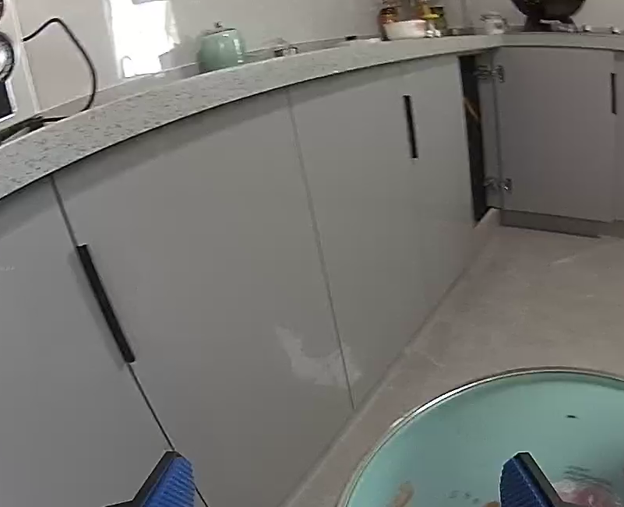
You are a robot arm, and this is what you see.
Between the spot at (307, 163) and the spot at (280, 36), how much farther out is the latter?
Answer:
0.745 m
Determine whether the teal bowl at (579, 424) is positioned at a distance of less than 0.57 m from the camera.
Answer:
yes
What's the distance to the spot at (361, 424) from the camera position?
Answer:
1.029 m
